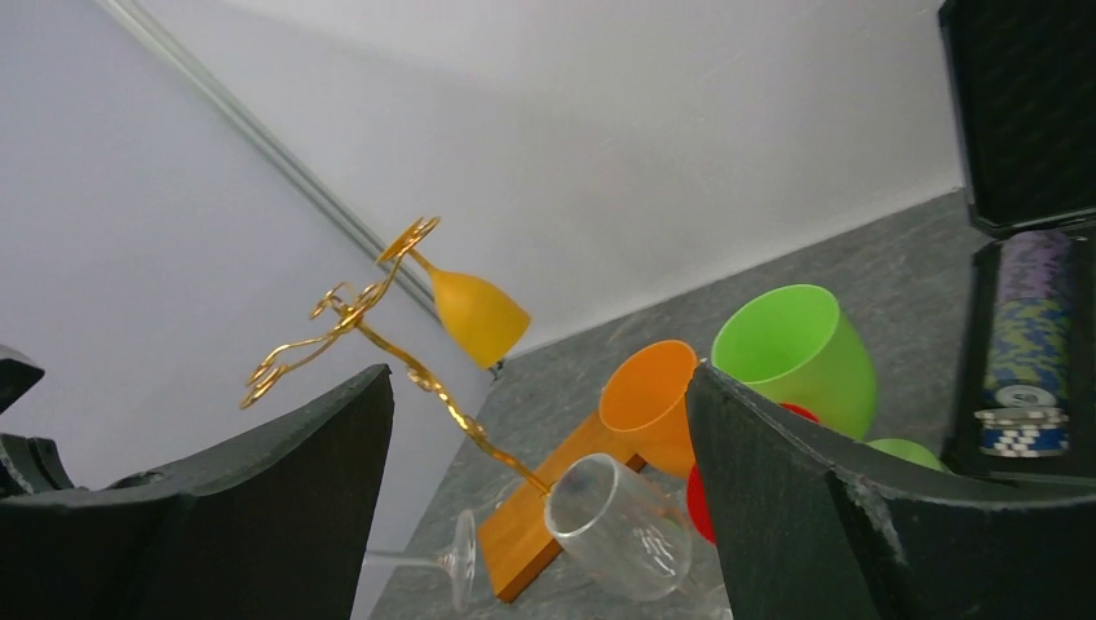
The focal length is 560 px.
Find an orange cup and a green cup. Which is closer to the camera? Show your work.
Orange cup: at (641, 407), depth ~ 43.0 cm
Green cup: at (789, 349), depth ~ 37.6 cm
Compare the depths: 37.6 < 43.0
Closer: green cup
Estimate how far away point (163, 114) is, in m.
0.840
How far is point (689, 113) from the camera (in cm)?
65.2
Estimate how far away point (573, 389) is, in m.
0.810
